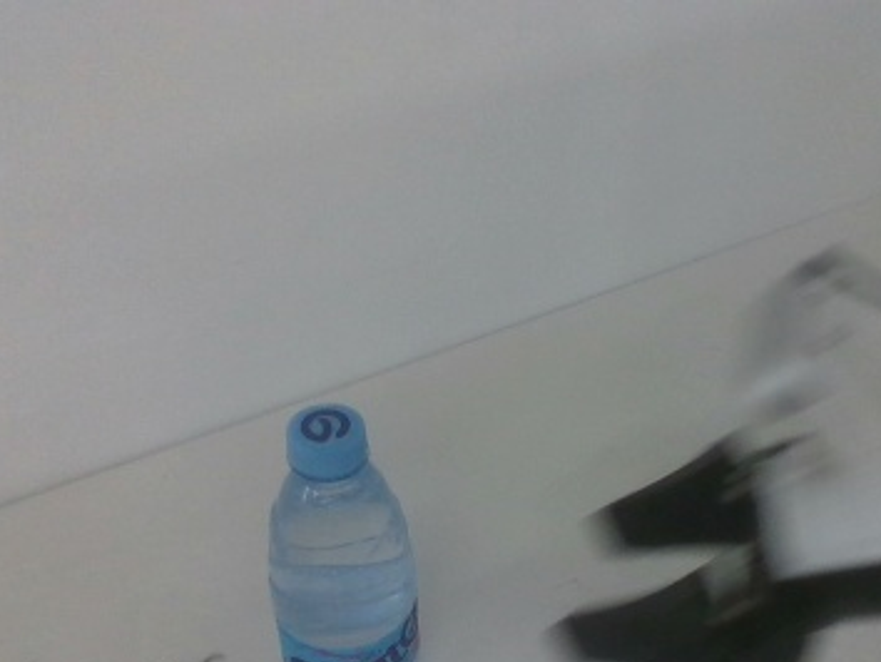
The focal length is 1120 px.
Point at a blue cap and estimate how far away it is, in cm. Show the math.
Pixel: (324, 426)
Edge pixels: (287, 441), (367, 441)
Size in the image = 367 − 287 = 80 px
Actual size ≈ 3.1 cm
Distance = focal length × actual size / size in the image = 1120 × 3.1 / 80 = 43.4 cm
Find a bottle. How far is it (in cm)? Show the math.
Pixel: (342, 563)
Edge pixels: (269, 564), (410, 557)
Size in the image = √((410 − 269)² + (564 − 557)²) = 141 px
Actual size ≈ 6.2 cm
Distance = focal length × actual size / size in the image = 1120 × 6.2 / 141 = 49.2 cm
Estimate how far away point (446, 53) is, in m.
0.614
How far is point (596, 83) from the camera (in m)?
0.685
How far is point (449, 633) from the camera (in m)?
0.582
